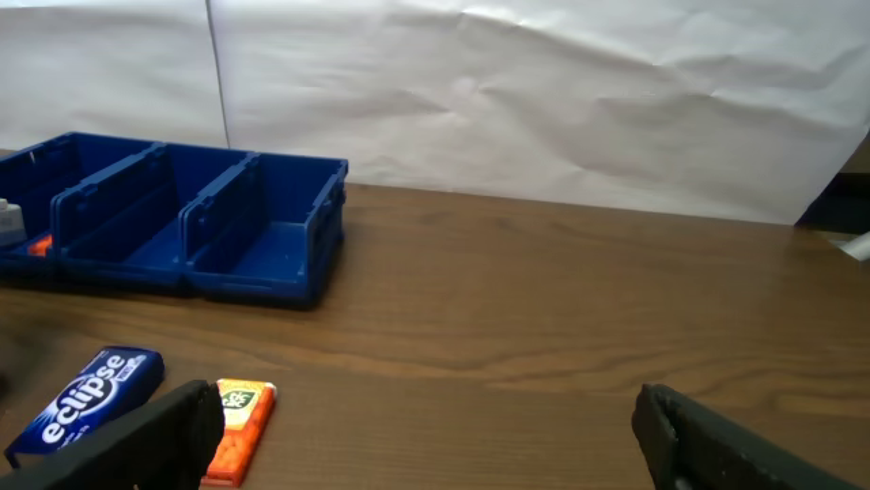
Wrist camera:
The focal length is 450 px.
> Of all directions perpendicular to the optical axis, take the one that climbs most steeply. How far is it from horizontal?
Roughly 60°.
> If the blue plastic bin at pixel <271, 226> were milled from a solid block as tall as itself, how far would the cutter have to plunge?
Roughly 3.2 in.
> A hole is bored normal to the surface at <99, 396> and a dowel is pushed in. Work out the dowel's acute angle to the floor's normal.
Roughly 6°.
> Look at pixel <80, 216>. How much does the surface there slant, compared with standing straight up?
Roughly 7°.
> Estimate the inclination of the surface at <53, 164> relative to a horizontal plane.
Roughly 87°.
